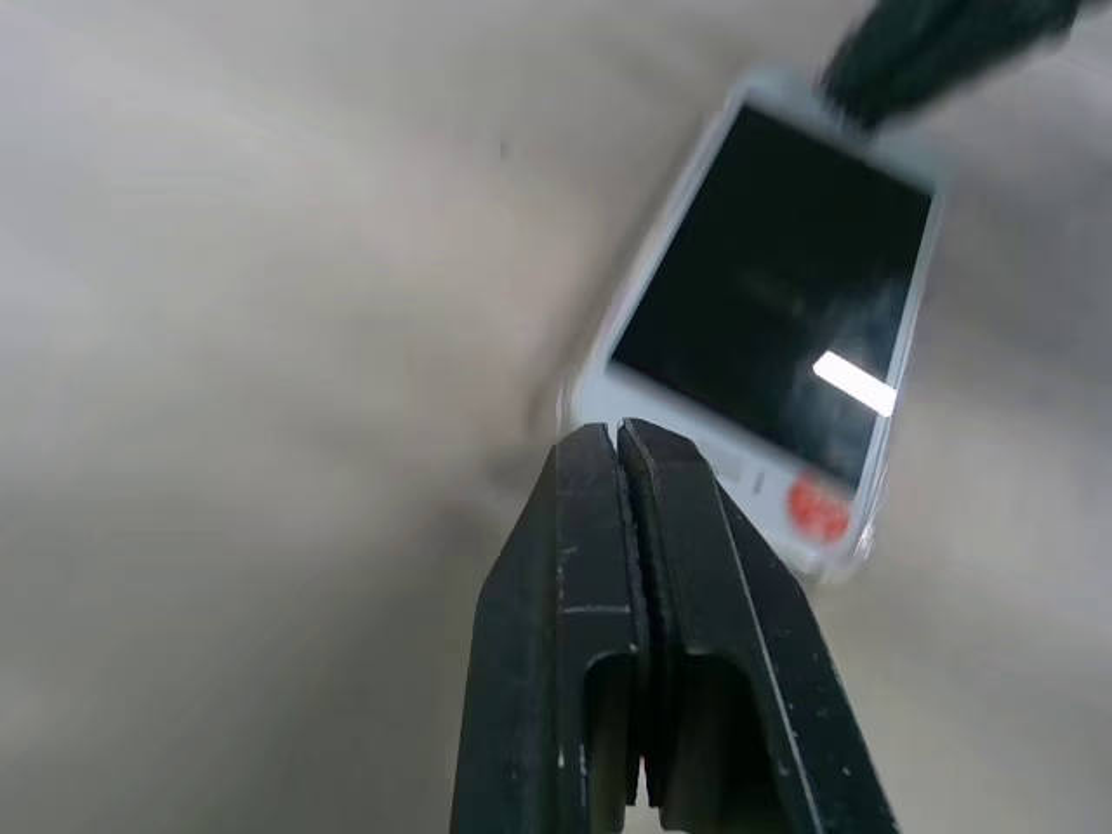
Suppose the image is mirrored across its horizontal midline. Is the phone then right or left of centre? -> Right.
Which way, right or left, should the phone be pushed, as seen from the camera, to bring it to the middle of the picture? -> Left.
